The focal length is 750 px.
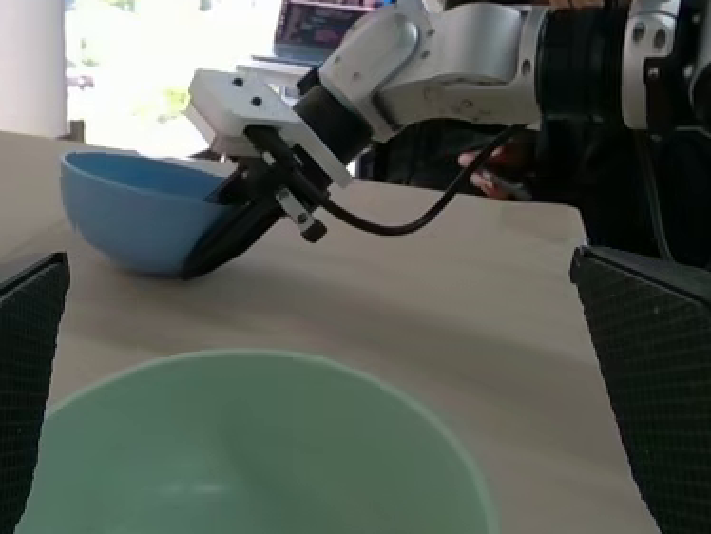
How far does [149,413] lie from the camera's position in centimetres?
26.5

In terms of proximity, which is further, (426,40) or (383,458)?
(426,40)

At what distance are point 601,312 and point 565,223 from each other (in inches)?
23.50

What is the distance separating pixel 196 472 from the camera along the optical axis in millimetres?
277

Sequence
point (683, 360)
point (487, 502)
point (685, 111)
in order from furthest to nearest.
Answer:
point (685, 111), point (487, 502), point (683, 360)

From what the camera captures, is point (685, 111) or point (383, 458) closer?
point (383, 458)

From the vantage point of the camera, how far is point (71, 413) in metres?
0.244

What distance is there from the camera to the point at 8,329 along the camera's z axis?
77mm

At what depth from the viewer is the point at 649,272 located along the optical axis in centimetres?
9.3

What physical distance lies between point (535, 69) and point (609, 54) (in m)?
0.034

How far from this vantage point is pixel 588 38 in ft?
1.214

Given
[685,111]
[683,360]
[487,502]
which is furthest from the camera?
[685,111]

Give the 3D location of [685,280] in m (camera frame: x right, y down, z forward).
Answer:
(0.036, 0.001, 0.088)

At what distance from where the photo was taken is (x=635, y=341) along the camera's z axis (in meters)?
0.092

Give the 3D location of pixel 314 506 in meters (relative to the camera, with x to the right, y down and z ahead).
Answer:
(-0.015, 0.084, 0.270)

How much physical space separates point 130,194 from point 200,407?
196 mm

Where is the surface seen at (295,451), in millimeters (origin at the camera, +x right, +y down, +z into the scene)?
(-22, 66, 274)

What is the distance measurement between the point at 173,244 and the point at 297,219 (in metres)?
0.083

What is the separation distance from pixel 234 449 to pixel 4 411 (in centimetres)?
20.8

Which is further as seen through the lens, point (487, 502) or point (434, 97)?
point (434, 97)

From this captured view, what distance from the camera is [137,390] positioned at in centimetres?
26.2

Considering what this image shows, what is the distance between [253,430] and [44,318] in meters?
0.194

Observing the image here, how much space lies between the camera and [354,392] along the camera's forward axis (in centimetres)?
26.7
